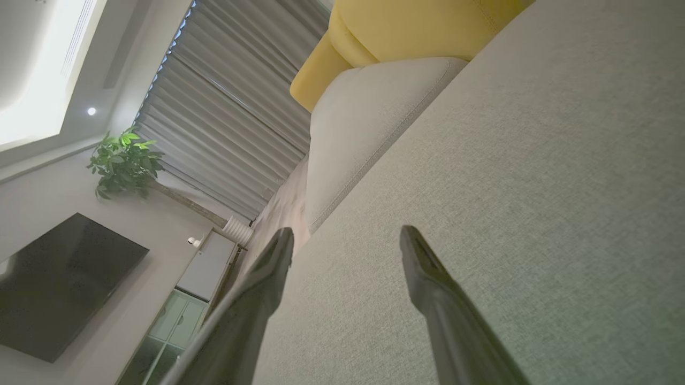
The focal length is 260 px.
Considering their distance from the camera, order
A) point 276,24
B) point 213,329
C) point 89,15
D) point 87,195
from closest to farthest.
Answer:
point 213,329, point 89,15, point 87,195, point 276,24

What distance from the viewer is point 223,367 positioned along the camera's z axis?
0.187 feet

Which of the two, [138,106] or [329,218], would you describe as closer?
[329,218]

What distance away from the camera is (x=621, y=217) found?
0.132 metres

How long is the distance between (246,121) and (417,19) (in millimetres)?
3450

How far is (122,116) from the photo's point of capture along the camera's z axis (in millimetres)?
3357

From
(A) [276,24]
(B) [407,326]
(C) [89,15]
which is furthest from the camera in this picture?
(A) [276,24]

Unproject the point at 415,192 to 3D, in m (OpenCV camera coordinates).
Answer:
(0.077, -0.022, 0.280)

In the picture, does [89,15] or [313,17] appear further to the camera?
[313,17]

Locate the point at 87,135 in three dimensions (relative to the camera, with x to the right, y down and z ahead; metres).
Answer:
(-3.118, -0.958, 3.093)

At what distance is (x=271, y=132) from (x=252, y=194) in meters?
1.017

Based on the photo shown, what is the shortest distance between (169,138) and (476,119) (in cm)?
432.3

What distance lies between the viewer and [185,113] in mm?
3494

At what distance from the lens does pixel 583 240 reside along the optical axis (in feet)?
0.459

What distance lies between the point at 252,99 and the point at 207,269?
2263 millimetres

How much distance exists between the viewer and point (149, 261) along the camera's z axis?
2.658 metres

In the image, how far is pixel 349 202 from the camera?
0.431 meters

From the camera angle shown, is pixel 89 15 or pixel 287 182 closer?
pixel 89 15

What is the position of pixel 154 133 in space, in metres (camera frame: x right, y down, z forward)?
(-2.598, -1.107, 3.583)

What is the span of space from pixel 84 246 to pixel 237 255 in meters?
1.498

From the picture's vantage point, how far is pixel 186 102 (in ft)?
11.288

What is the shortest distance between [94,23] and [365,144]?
3397 mm

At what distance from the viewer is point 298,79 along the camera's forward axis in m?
2.616
